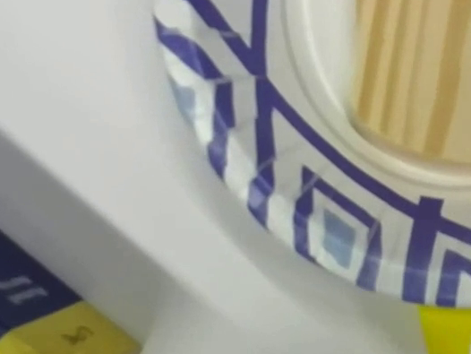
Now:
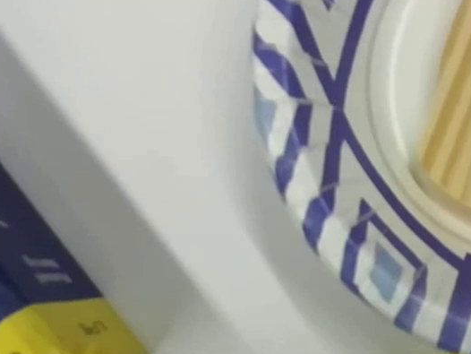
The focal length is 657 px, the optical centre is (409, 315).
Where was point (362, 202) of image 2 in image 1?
[303, 169]
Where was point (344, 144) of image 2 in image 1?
[274, 112]
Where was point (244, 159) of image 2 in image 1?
[184, 140]
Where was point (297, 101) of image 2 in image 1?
[215, 82]
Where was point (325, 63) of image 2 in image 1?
[236, 32]
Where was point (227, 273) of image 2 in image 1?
[194, 255]
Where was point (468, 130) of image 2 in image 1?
[399, 70]
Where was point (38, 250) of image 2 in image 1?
[7, 270]
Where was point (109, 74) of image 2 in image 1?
[30, 77]
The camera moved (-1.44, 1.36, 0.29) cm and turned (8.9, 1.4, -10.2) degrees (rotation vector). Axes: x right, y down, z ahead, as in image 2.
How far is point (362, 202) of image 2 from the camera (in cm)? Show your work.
In image 1: (303, 169)
Lens distortion: small
Without the rotation = (303, 169) rotated by (-8.9, -1.4, 10.2) degrees = (307, 255)
Parallax in x = 307 − 362 = -55 px
Pixels from centre = 307 − 409 = -102 px
Depth = (focal length × move right − pixels from centre × move ahead) ÷ parallax = (657 × (-1.44) − (-102) × 0.29) ÷ (-55) = (-946.08 − (-29.58)) ÷ (-55) = -916.5 ÷ (-55) = 16.7 cm
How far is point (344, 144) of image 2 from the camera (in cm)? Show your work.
In image 1: (274, 112)
Lens distortion: small
Without the rotation = (274, 112) rotated by (-8.9, -1.4, 10.2) degrees = (291, 197)
Parallax in x = 291 − 344 = -53 px
Pixels from centre = 291 − 409 = -118 px
Depth = (focal length × move right − pixels from centre × move ahead) ÷ parallax = (657 × (-1.44) − (-118) × 0.29) ÷ (-53) = (-946.08 − (-34.22)) ÷ (-53) = -911.86 ÷ (-53) = 17.2 cm
